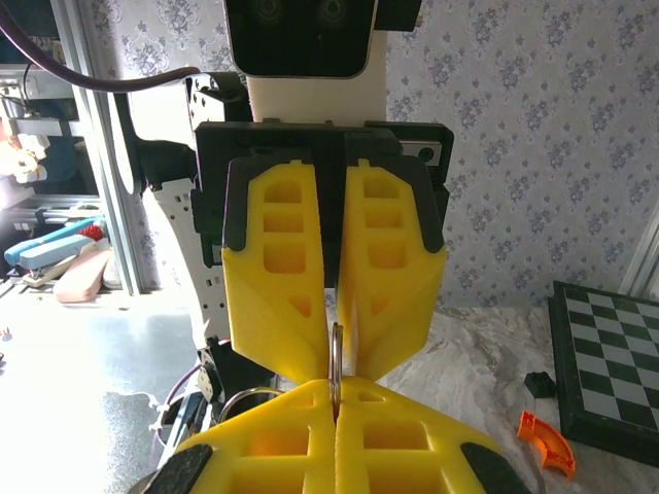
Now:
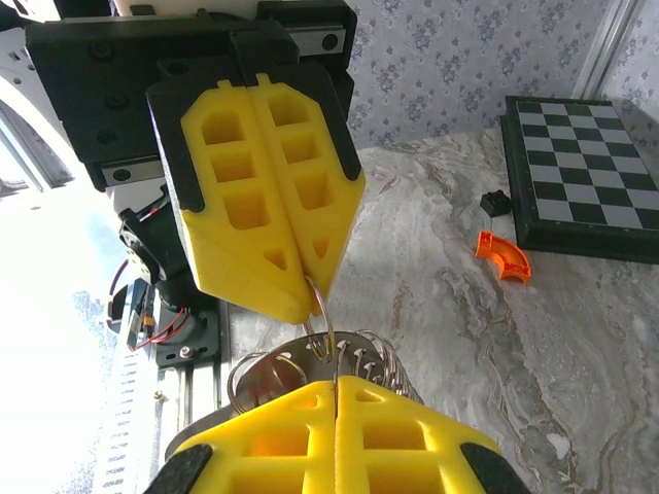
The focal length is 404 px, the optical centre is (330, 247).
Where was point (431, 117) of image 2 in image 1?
[482, 288]
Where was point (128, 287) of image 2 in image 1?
[183, 399]
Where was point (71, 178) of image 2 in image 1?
[158, 288]
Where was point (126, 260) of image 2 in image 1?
[190, 373]
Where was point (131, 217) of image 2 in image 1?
[214, 343]
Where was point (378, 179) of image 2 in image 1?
[428, 339]
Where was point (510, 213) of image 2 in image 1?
[554, 398]
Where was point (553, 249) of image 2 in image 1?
[600, 445]
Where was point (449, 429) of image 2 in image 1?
on the gripper
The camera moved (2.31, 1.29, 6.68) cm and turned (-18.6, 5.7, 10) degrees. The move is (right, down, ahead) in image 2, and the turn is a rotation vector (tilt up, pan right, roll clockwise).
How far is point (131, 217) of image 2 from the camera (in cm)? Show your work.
In image 1: (214, 343)
Lens distortion: small
Without the rotation = (214, 343) rotated by (18.6, -5.7, -10) degrees = (181, 234)
Shift in x = 181 - 131 = 50 px
Pixels from centre = 181 - 330 = -149 px
Depth = (focal length * move right - pixels from centre * move ahead) / shift = (404 * 2.31 - (-149) * 6.68) / 50 = (933.24 - (-995.32)) / 50 = 1928.56 / 50 = 38.6 cm
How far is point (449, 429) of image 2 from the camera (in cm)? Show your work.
In image 1: it moves with the camera, so can't triangulate
Depth by eye ≈ 6.8 cm
